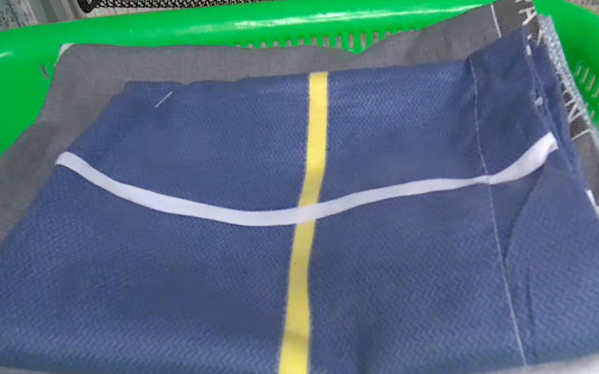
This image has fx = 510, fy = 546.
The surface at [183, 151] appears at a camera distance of 22.5 cm.
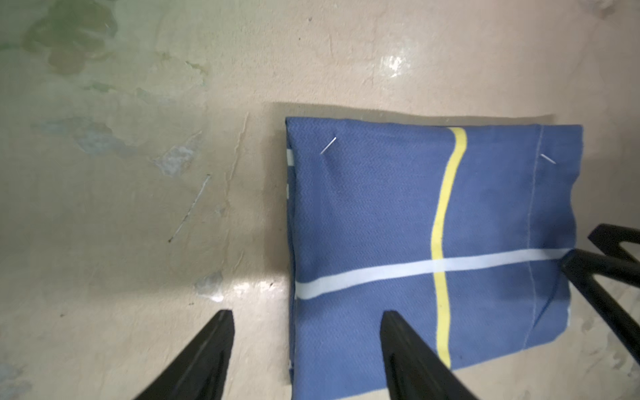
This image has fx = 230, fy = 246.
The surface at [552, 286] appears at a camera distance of 17.5 cm.
